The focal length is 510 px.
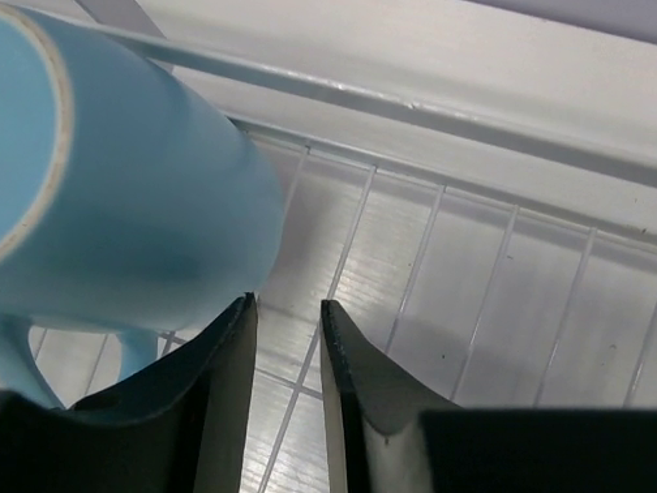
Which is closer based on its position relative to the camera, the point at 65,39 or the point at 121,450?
the point at 121,450

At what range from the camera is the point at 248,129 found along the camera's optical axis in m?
0.25

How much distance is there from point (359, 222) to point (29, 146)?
15.6cm

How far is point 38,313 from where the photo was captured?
0.12m

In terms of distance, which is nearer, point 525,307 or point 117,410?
point 117,410

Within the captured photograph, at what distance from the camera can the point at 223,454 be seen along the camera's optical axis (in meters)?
0.10

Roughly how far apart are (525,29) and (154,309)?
7.98 inches

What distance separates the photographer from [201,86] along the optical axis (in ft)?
0.84

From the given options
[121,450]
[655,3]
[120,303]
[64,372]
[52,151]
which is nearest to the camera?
[121,450]

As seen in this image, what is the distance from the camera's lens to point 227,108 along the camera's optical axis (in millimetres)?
253

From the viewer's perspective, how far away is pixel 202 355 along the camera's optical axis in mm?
98

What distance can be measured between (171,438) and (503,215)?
0.640 ft

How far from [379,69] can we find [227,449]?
0.19m

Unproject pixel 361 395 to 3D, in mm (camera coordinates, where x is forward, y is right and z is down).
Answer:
(79, 5, 23)

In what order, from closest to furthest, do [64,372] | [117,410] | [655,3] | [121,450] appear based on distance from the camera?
[121,450], [117,410], [655,3], [64,372]

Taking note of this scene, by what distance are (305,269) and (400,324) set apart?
5.0 centimetres

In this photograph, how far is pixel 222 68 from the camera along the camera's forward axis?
14.1 cm

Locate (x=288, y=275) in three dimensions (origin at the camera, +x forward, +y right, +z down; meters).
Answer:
(0.238, -0.019, 0.014)

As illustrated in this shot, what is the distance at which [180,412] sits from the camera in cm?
6.9

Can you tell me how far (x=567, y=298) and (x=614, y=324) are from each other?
21 mm

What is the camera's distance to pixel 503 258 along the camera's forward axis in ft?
0.74

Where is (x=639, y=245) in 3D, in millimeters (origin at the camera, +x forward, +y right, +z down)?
(218, 130, 0)

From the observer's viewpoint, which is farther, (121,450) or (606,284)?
(606,284)
